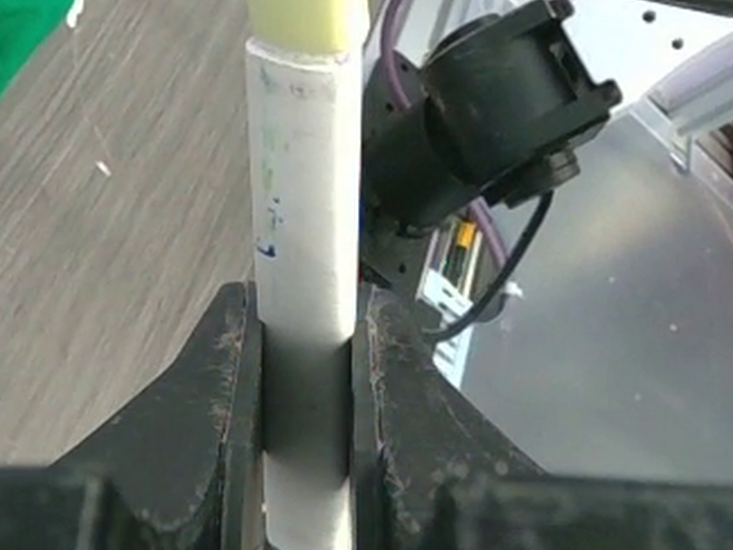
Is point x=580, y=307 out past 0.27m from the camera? yes
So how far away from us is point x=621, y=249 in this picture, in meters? 0.711m
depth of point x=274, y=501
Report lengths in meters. 0.131m
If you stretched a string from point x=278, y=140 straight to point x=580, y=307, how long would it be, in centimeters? 56.4cm
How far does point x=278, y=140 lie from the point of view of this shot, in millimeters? 107mm
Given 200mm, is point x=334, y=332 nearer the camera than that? yes
